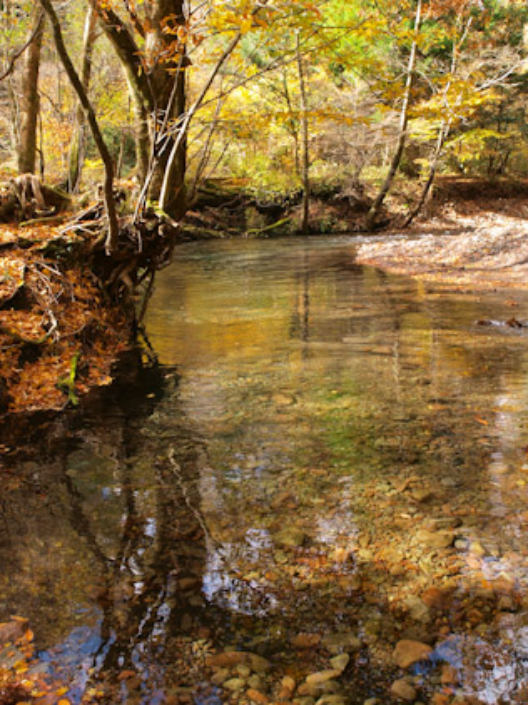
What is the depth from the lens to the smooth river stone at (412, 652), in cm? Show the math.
Edges: (393, 652), (431, 652)
Actual size across the line of sight ≈ 18.3 cm
Size in pixels = 431 − 393 = 38 px
Focal length ≈ 560 px
Distance = focal length × actual size ÷ size in pixels = 560 × 18.3 ÷ 38 = 269.7 cm
